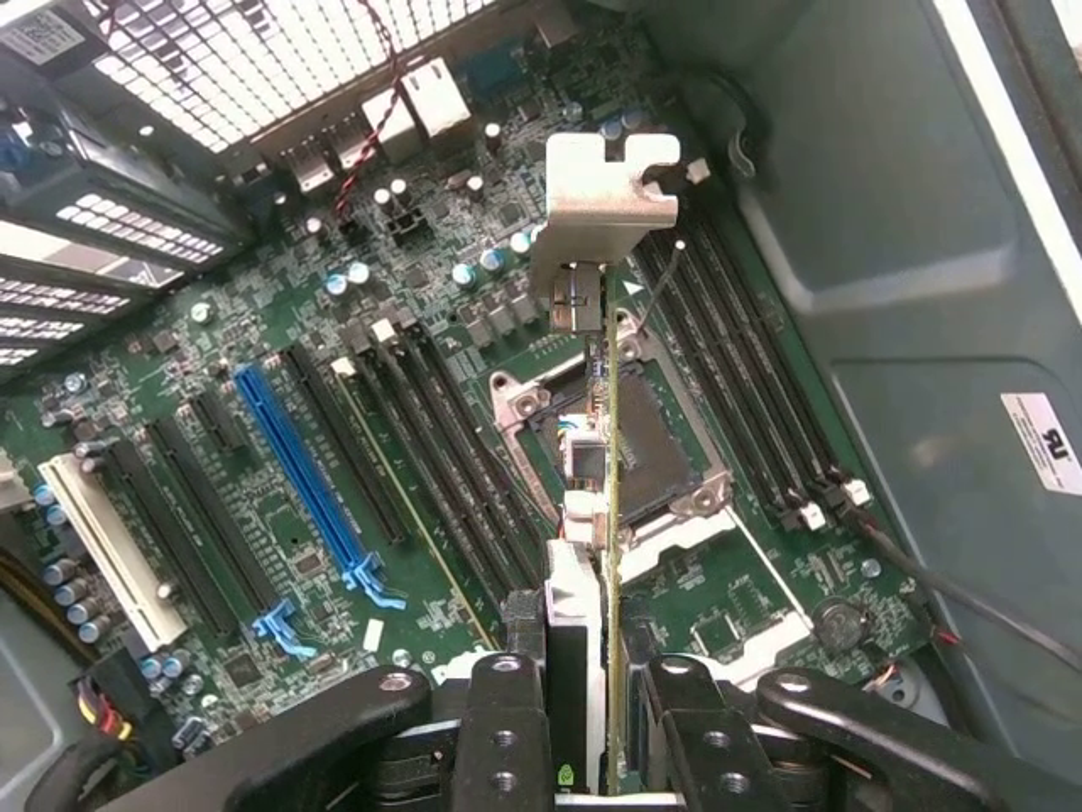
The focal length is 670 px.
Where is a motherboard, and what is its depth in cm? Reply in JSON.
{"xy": [328, 449], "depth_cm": 27.1}
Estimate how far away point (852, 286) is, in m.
0.23
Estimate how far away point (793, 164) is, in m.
0.23
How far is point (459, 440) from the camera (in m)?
0.27
